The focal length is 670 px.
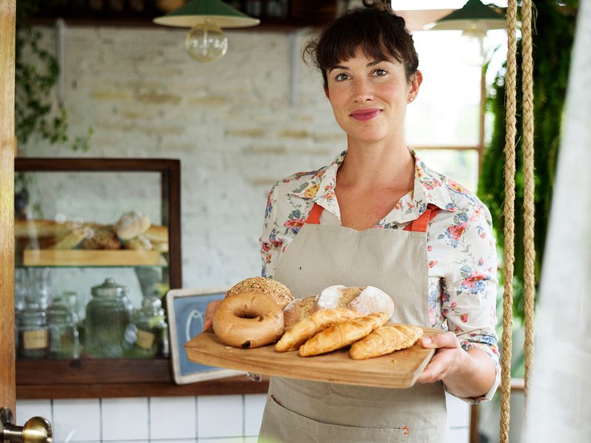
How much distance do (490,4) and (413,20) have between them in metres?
0.87

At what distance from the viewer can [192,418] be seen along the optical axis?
7.46 ft

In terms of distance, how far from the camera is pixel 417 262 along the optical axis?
1.37 m

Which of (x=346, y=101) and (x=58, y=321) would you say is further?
(x=58, y=321)

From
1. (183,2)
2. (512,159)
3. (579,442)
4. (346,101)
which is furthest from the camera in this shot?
(183,2)

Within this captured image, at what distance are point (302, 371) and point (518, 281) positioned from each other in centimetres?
263

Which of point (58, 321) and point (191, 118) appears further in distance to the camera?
point (191, 118)

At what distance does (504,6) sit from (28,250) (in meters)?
2.52

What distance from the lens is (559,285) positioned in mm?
595

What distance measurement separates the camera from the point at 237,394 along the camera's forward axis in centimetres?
226

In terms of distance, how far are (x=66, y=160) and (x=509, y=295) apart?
5.62 feet

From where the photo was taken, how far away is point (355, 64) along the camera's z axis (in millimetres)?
1416

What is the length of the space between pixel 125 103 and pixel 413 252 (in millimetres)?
2863

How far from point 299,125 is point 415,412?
2.73m

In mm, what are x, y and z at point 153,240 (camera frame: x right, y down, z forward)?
(-497, 67, 2339)

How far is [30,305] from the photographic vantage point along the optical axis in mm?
2288

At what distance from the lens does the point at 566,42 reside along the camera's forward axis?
3.17 metres

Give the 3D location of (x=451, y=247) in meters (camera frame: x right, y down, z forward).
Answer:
(0.32, 0.05, 1.38)

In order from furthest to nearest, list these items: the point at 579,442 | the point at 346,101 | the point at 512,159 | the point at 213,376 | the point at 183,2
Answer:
the point at 183,2 > the point at 213,376 > the point at 346,101 > the point at 512,159 > the point at 579,442

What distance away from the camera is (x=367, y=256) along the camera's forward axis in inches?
55.4

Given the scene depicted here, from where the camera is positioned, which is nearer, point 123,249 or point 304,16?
point 123,249

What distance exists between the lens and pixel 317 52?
4.90 ft

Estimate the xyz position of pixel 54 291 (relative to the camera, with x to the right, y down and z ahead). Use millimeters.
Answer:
(-837, 243, 2330)
